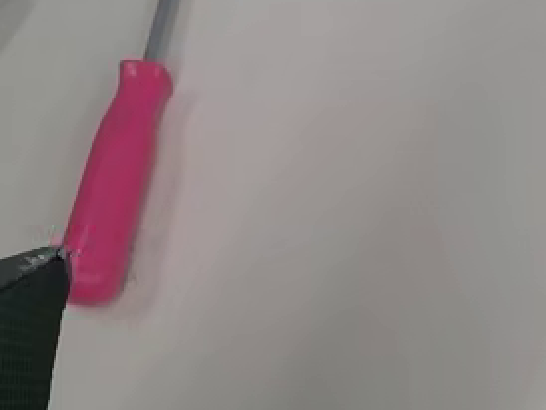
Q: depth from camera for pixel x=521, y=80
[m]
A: 0.289 m from the camera.
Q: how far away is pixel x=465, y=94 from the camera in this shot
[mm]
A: It's about 288 mm away.
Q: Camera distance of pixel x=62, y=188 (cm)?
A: It's roughly 28.0 cm from the lens.
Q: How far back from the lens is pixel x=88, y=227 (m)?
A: Approximately 0.255 m.
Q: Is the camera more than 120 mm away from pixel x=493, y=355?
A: yep
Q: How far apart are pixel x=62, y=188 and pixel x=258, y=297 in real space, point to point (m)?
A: Best guess: 0.081 m.
